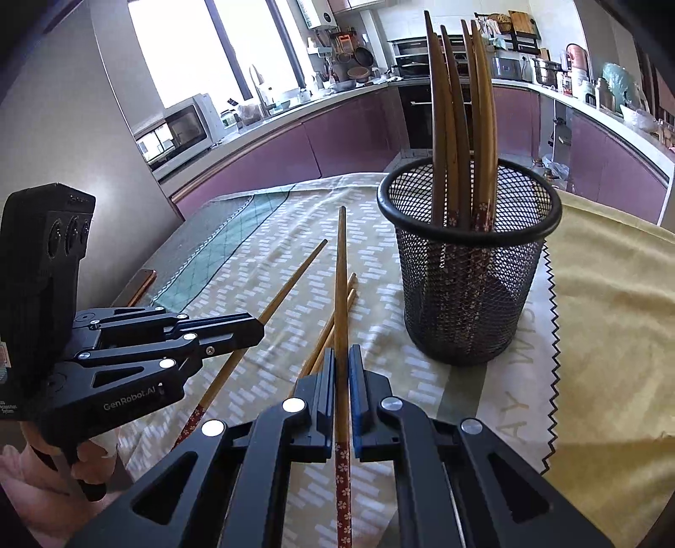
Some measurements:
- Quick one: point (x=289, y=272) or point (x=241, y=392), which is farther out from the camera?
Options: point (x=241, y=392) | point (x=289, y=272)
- point (x=289, y=272)
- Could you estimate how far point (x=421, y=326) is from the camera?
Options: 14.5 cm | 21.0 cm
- 14.5 cm
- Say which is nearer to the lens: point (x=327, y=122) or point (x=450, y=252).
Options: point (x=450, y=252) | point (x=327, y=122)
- point (x=450, y=252)
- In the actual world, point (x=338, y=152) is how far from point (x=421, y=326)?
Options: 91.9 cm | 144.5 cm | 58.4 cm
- 144.5 cm
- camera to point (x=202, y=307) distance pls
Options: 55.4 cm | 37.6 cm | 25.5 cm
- 25.5 cm
